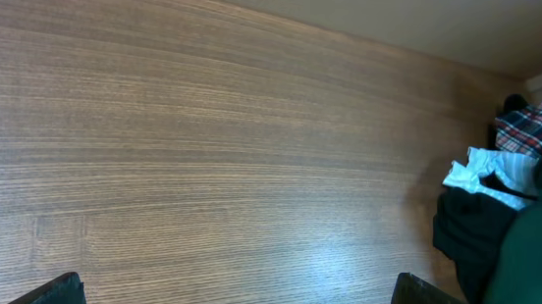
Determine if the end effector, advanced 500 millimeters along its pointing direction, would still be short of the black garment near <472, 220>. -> Nope.
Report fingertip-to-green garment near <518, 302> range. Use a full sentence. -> The green garment near <518, 302> lies roughly 448 millimeters from the fingertips.
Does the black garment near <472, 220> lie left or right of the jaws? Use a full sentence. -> Compared with the jaws, the black garment near <472, 220> is off to the right.
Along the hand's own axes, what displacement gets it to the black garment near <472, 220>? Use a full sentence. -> Move the gripper 309 millimeters to the right, 165 millimeters down and 282 millimeters forward.
